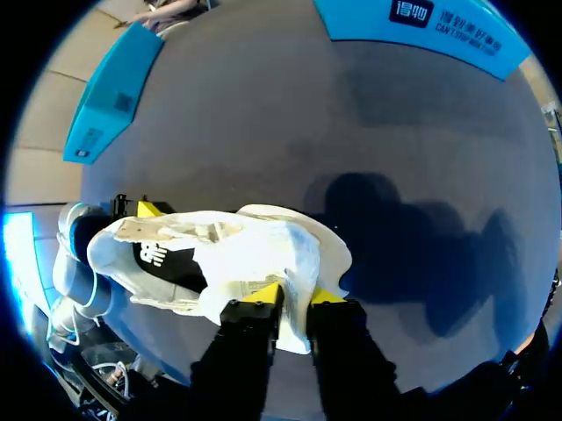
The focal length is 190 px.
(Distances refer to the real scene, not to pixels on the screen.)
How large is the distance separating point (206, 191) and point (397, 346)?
0.302m

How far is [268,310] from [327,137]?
0.522 ft

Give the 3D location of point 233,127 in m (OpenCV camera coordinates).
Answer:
(-0.070, -0.103, 0.191)

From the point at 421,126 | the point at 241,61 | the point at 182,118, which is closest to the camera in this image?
the point at 421,126

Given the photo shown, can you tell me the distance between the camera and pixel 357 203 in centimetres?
16.7

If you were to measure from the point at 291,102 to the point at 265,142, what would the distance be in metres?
0.055

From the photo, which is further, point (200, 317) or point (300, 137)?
point (200, 317)

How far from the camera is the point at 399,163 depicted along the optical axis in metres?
0.156

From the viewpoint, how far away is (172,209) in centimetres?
21.4

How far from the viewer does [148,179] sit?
22.6 centimetres

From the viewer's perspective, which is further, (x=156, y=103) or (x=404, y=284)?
(x=156, y=103)

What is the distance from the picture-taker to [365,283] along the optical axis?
0.550 feet

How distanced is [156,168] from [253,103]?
0.177m

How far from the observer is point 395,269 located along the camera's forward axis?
0.527ft

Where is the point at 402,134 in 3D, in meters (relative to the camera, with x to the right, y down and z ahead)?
(0.113, -0.084, 0.153)

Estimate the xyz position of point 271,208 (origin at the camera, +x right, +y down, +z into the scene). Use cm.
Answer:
(-2.0, -0.7, 17.3)

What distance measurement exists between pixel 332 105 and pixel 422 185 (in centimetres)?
12.4

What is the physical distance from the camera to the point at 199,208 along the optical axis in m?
0.203

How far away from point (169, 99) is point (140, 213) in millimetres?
203

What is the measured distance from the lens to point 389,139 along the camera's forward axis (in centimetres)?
15.7

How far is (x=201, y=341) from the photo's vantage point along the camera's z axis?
21.9cm

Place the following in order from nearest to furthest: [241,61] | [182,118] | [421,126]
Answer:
[421,126], [241,61], [182,118]

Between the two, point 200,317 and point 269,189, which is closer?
point 269,189
